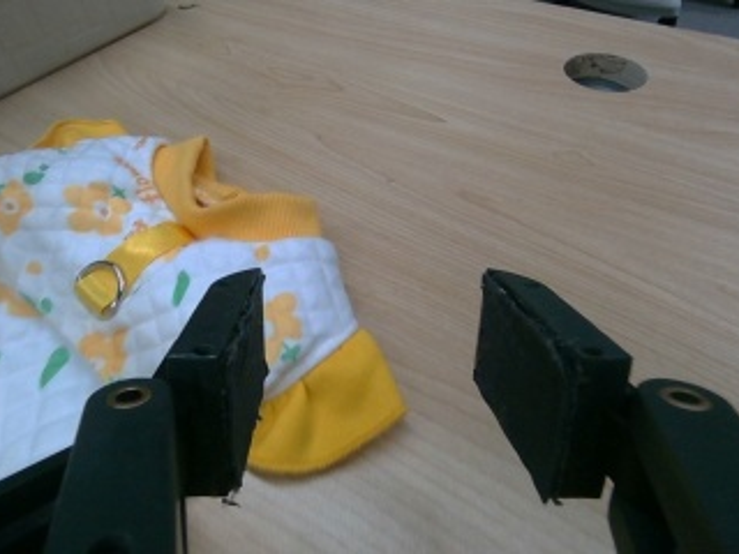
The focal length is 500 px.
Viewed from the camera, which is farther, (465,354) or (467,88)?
(467,88)

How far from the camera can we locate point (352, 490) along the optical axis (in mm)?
162

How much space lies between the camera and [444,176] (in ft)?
0.866

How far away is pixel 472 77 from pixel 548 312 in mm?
281

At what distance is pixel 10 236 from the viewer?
0.205 meters

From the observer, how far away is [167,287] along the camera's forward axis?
0.595 ft

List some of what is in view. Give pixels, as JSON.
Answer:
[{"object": "metal ring", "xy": [105, 282]}]

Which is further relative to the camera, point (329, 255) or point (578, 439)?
point (329, 255)

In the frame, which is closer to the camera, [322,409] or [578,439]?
[578,439]

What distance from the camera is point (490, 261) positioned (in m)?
0.226

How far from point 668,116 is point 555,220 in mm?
119

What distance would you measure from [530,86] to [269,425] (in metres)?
0.265

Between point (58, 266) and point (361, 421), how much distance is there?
0.460 ft

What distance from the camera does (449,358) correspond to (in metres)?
0.194

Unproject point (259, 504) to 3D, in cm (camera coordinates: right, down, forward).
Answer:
(-3.5, 7.3, 15.8)

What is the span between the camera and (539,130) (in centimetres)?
29.1

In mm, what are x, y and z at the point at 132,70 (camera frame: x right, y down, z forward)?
(-167, -146, 341)

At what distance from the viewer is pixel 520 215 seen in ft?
0.804
